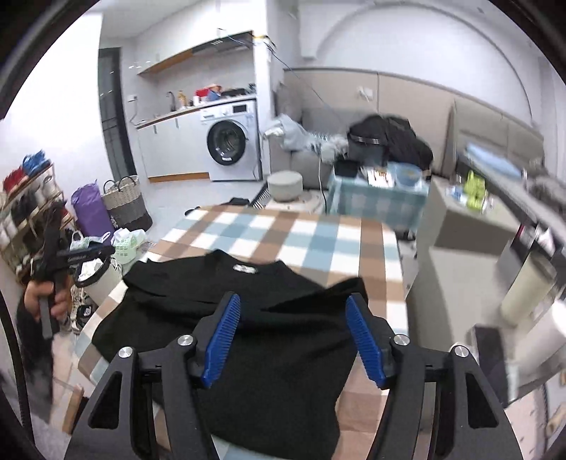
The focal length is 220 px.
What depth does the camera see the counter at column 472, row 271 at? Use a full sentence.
The distance from the camera to the counter at column 472, row 271 comes out to 381 mm.
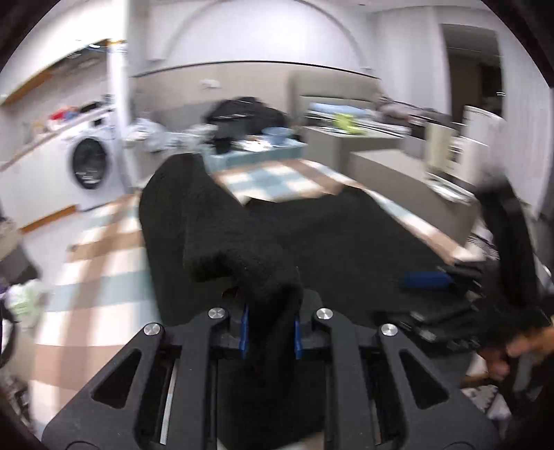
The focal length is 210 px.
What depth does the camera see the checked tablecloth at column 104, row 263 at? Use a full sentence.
The distance from the camera to the checked tablecloth at column 104, row 263 comes out to 284 mm.
